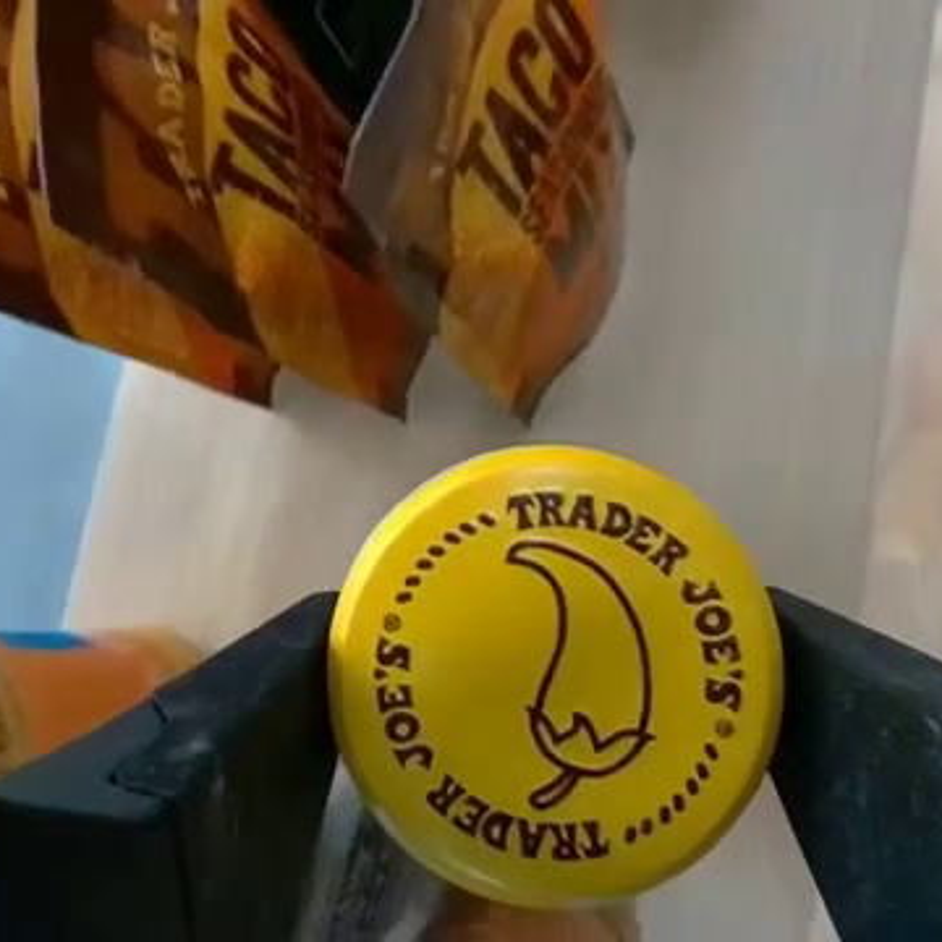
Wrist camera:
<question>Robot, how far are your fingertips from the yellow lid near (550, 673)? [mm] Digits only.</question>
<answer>26</answer>
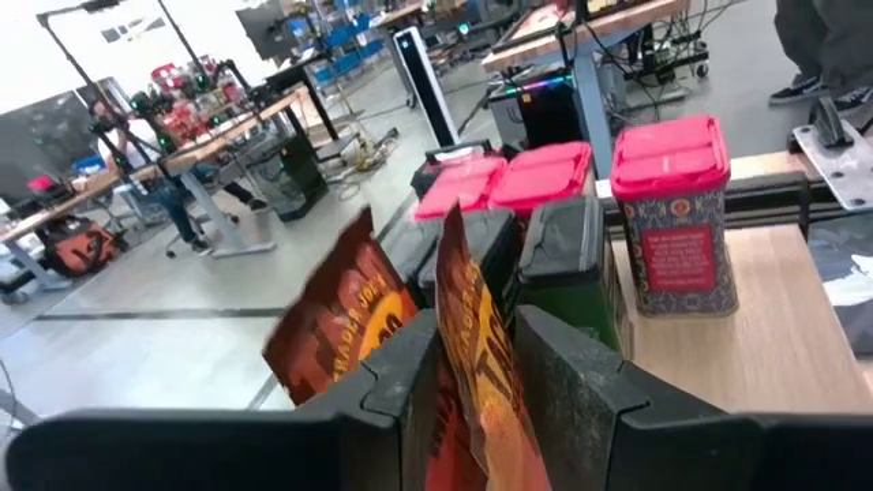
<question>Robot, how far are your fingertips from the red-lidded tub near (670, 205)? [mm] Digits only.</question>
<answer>126</answer>
